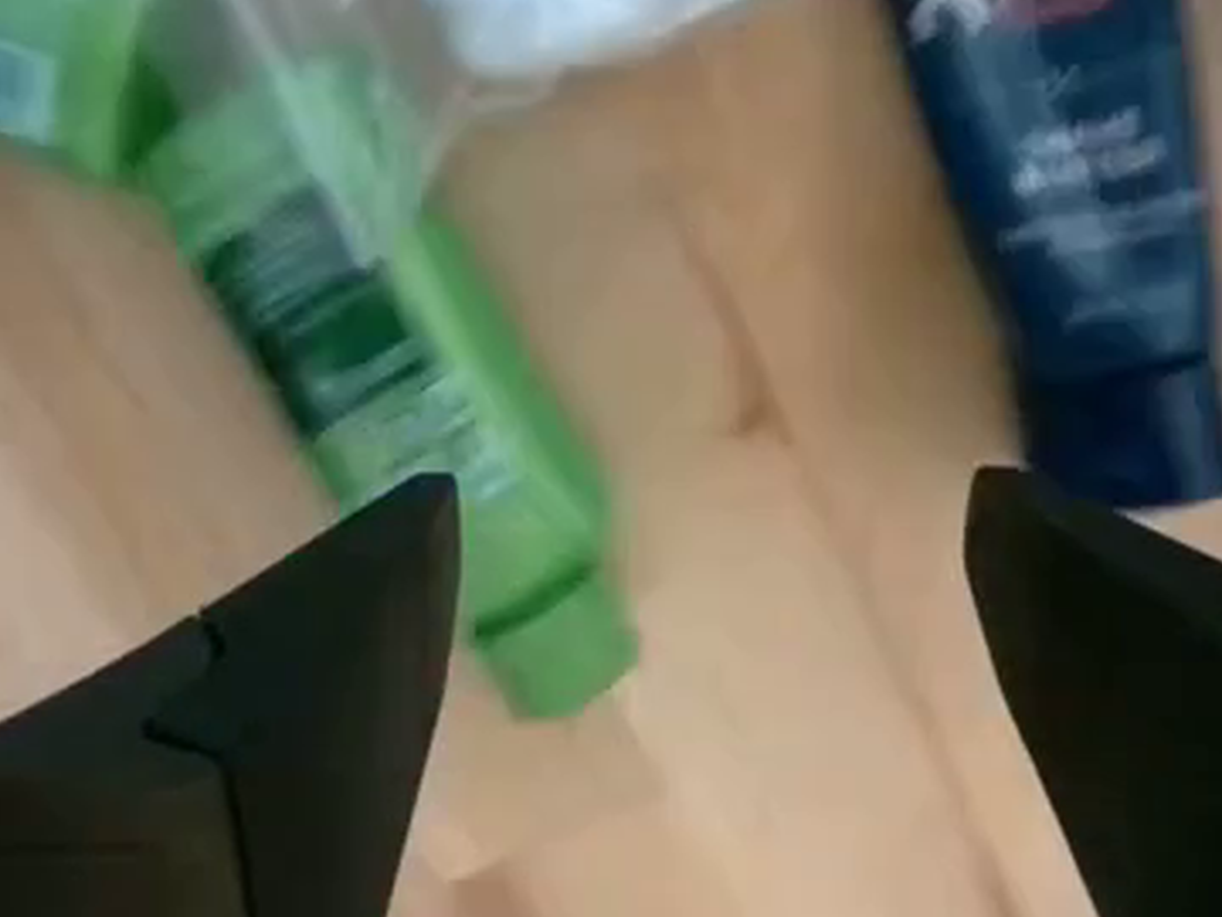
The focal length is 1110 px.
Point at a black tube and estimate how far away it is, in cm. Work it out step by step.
Pixel: (1084, 113)
Opposite edges: (939, 155), (1195, 123)
Size in the image = √((1195 − 939)² + (155 − 123)²) = 258 px
Physical size ≈ 3.3 cm
Depth = focal length × physical size / size in the image = 1110 × 3.3 / 258 = 14.2 cm
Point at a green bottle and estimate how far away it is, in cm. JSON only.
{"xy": [385, 385], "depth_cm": 14.9}
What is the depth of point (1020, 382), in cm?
16.4
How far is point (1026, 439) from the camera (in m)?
0.17
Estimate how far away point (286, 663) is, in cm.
6.8
